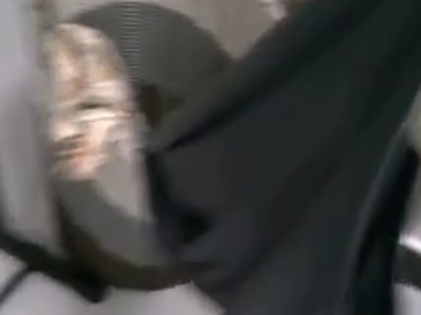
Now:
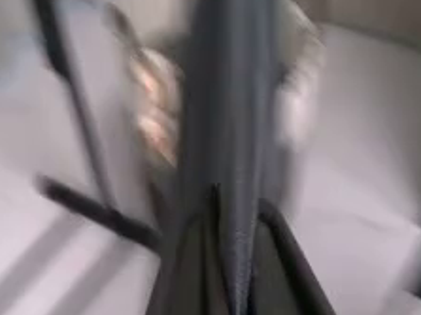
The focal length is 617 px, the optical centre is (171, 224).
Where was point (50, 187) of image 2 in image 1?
out of view
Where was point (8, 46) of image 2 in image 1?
out of view
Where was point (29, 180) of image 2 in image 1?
out of view
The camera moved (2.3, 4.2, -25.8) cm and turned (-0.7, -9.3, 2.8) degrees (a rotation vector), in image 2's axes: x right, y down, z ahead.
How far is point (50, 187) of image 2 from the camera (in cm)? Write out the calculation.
In image 1: out of view, so can't triangulate
Estimated depth ≈ 143.7 cm
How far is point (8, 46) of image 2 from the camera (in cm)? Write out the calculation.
In image 1: out of view, so can't triangulate
Estimated depth ≈ 173.2 cm
